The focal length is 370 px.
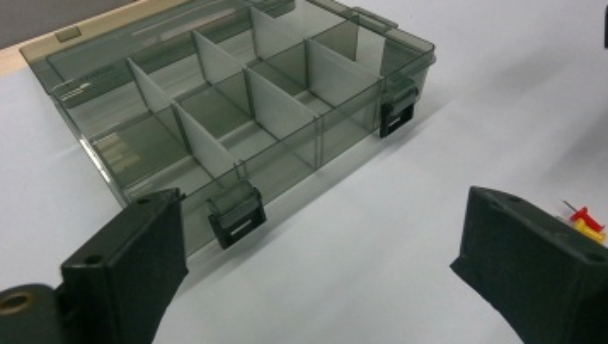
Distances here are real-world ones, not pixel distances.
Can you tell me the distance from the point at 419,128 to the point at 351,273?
114 millimetres

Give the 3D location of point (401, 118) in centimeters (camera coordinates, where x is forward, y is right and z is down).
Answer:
(23.1, 6.0, -3.3)

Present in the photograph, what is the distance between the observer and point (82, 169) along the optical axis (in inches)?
8.91

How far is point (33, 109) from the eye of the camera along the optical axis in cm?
26.7

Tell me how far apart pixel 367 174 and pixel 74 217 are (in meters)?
0.17

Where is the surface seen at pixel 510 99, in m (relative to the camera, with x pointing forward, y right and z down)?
(0.263, 0.144, -0.051)

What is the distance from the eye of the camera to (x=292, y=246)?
0.19m

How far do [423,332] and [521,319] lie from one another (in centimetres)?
9.8

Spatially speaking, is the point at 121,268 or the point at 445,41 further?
the point at 445,41

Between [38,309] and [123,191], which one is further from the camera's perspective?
[123,191]

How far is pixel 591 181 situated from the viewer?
213mm

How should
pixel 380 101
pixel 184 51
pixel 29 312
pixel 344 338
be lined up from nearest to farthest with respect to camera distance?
pixel 29 312
pixel 344 338
pixel 380 101
pixel 184 51

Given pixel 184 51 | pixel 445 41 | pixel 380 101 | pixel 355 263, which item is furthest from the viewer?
pixel 445 41

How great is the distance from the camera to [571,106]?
0.26 meters

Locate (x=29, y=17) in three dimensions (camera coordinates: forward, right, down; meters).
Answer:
(1.823, -1.375, -0.773)

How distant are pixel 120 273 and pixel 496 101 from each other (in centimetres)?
26.6

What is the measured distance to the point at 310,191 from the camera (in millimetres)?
210

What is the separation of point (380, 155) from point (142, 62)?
165 mm

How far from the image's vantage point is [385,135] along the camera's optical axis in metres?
0.23

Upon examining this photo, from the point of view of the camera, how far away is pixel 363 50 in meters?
0.27

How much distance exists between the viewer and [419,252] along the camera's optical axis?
0.18 meters

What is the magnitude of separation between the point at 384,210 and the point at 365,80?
0.08m

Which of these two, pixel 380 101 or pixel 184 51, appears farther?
pixel 184 51
